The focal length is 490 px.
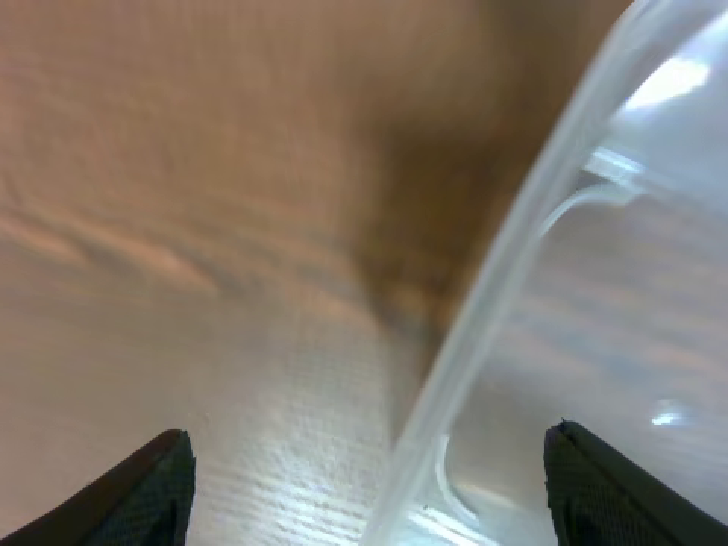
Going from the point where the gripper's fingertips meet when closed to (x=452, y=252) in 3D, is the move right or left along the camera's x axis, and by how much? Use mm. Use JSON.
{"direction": "right", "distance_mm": 34}

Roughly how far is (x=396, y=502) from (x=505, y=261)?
0.362 ft

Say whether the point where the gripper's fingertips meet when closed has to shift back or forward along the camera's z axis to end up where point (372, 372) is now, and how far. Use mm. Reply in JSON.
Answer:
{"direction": "forward", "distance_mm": 111}

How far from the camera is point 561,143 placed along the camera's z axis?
0.201 m

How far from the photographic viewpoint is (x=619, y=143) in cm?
19.8

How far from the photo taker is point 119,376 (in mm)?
217

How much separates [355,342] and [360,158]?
0.077 m

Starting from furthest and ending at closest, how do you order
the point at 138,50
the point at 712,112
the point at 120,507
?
the point at 138,50
the point at 712,112
the point at 120,507

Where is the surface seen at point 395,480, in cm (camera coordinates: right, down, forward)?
(1.3, 8.6, 20.4)

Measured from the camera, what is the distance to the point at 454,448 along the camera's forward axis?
20.2cm

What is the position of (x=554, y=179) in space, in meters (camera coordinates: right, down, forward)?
(0.079, -0.039, 0.201)

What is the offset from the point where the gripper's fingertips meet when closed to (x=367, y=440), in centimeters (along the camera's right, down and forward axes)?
(-0.2, 3.6, 11.1)

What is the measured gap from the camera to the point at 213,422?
0.697 feet

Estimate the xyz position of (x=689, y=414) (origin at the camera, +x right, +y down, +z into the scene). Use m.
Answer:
(0.132, 0.058, 0.193)

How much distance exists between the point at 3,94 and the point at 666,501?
281 millimetres

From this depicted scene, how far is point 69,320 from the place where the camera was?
220 millimetres

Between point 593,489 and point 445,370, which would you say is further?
point 445,370

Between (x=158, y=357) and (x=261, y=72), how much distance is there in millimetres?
131

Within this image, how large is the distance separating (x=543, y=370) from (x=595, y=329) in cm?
2.7

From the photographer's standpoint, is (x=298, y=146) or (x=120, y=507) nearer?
(x=120, y=507)

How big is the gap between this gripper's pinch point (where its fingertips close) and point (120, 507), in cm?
4.5

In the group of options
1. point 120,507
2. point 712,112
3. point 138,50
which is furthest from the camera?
point 138,50

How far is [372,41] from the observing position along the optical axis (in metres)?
0.209

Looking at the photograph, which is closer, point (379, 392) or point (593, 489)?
point (593, 489)

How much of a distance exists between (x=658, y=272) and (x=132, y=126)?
23.2cm

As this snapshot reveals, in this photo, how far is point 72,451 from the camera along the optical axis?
219 mm

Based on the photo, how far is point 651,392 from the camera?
19.5 centimetres
